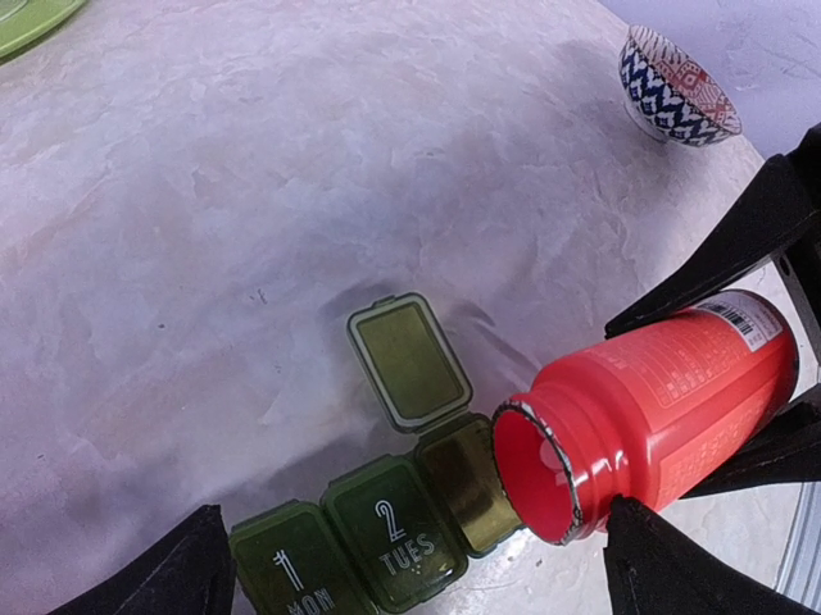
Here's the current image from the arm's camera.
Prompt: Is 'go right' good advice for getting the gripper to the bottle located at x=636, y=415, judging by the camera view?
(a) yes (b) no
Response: (a)

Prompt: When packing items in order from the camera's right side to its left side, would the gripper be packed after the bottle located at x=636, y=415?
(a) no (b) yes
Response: (b)

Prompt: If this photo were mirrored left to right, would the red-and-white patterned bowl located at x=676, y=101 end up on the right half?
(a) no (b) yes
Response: (a)

